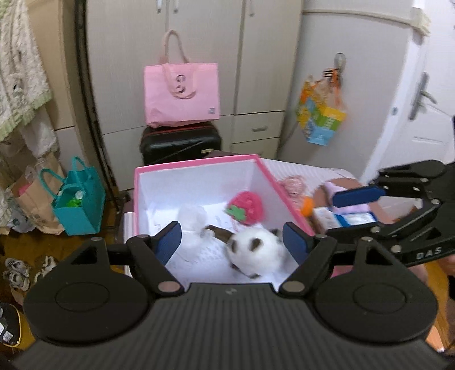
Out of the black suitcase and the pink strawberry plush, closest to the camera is the pink strawberry plush.
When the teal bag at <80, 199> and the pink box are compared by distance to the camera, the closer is the pink box.
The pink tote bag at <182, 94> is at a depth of 81.7 cm.
